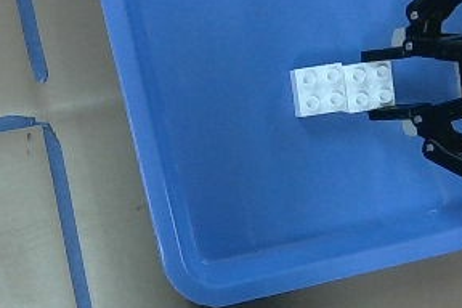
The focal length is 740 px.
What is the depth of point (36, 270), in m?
0.51
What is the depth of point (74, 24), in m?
0.50
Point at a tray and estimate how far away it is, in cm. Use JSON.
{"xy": [332, 271], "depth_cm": 49.6}
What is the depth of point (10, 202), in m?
0.51
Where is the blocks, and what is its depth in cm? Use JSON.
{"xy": [342, 89], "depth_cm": 49.7}
